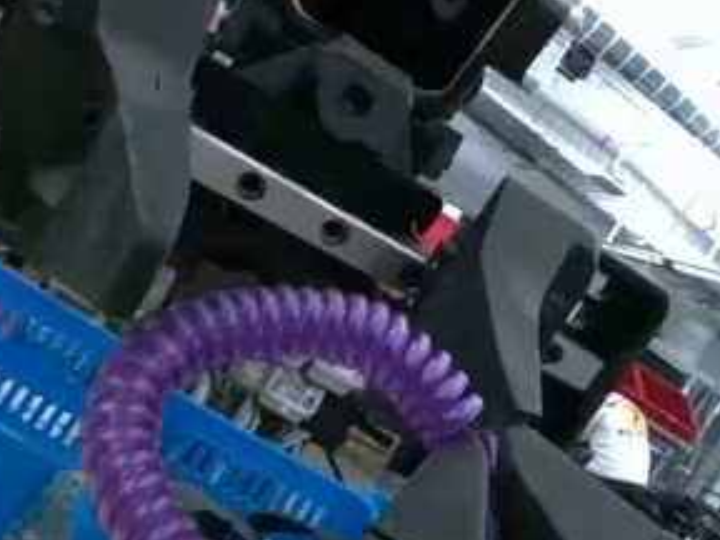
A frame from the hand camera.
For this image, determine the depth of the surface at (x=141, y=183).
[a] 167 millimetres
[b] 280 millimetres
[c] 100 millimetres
[c] 100 millimetres
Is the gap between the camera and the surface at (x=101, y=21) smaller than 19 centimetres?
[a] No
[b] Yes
[b] Yes
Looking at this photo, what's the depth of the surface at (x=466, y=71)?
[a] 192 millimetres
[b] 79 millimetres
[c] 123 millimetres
[a] 192 millimetres
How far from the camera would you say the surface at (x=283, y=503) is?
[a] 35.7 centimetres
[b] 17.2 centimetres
[a] 35.7 centimetres
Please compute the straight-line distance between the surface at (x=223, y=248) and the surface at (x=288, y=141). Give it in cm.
2.8 centimetres
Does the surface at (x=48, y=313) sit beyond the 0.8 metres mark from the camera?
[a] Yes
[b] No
[b] No
